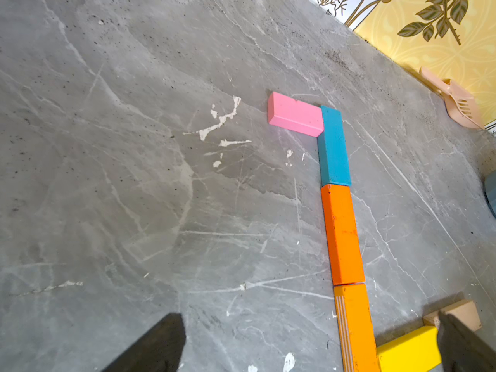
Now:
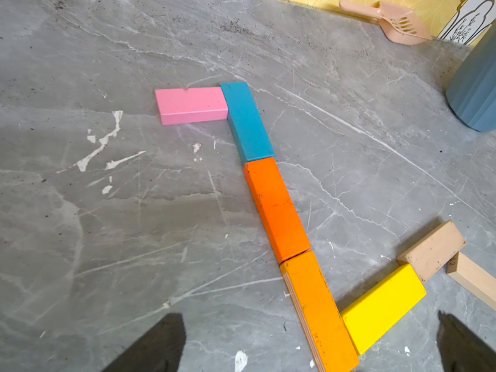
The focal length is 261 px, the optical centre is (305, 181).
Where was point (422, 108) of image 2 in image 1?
[463, 187]
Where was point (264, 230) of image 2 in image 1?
[327, 250]
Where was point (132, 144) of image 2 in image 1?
[242, 131]
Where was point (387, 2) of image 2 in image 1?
[455, 82]
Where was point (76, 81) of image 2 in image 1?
[212, 58]
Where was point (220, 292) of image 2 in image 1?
[285, 292]
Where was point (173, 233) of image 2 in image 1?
[258, 223]
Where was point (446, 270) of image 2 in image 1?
hidden
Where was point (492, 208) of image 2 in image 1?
out of view
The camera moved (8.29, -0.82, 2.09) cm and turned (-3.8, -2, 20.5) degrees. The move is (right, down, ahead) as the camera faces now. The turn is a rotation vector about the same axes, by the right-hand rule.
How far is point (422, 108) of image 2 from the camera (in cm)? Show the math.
In image 1: (463, 187)
Lens distortion: small
Corrected for the turn = (463, 187) rotated by (3.8, 2, -20.5) degrees = (466, 111)
Disparity in x = 466 - 422 = 44 px
Pixels from centre = 466 - 305 = 161 px
Depth = (focal length · move right - pixels from centre · move ahead) / disparity = (261 · 8.29 - 161 · 2.09) / 44 = (2163.69 - 336.49) / 44 = 1827.2 / 44 = 41.5 cm
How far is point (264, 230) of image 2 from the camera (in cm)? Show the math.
In image 1: (327, 250)
Lens distortion: small
Corrected for the turn = (327, 250) rotated by (3.8, 2, -20.5) degrees = (355, 219)
Disparity in x = 355 - 264 = 91 px
Pixels from centre = 355 - 305 = 50 px
Depth = (focal length · move right - pixels from centre · move ahead) / disparity = (261 · 8.29 - 50 · 2.09) / 91 = (2163.69 - 104.5) / 91 = 2059.19 / 91 = 22.6 cm
